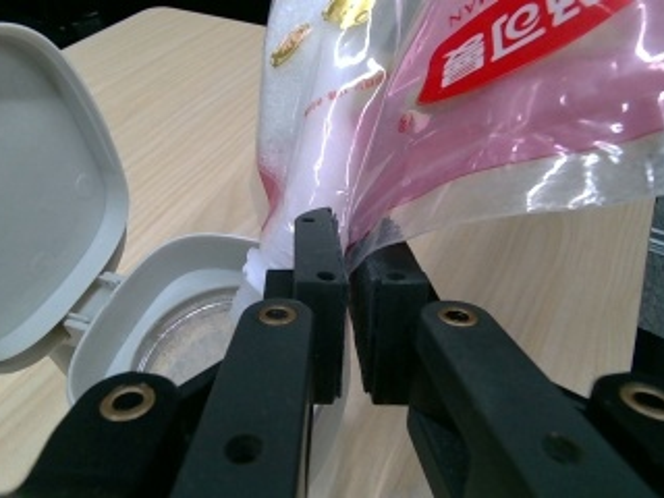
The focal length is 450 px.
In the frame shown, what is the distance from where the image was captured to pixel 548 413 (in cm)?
5.7

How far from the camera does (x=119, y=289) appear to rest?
13.8 cm

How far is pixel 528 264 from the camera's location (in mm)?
280

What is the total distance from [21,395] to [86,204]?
0.146 m

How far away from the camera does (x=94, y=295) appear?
0.141m

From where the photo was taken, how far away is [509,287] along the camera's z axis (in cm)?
26.8

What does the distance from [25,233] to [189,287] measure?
0.054m

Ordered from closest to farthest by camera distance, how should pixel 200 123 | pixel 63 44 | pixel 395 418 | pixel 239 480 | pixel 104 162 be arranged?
pixel 239 480
pixel 104 162
pixel 395 418
pixel 200 123
pixel 63 44

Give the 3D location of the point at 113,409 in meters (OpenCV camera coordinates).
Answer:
(-0.030, 0.022, 0.059)

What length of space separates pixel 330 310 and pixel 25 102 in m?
0.101

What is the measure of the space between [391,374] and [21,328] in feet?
0.340

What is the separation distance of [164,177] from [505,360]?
12.67 inches

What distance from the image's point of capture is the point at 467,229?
300 millimetres

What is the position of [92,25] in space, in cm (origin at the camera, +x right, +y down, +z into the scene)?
(-65.3, -60.8, 119.0)

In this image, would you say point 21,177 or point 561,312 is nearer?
point 21,177

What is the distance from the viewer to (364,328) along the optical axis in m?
0.090

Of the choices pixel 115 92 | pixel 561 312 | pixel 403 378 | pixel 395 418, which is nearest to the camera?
pixel 403 378

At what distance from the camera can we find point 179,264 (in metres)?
0.155

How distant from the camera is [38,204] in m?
0.124

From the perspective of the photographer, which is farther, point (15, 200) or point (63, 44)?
point (63, 44)

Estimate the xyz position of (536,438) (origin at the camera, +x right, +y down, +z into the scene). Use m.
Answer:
(0.024, 0.022, 0.053)

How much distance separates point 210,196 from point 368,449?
0.205 metres

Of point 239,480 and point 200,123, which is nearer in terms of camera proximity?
point 239,480
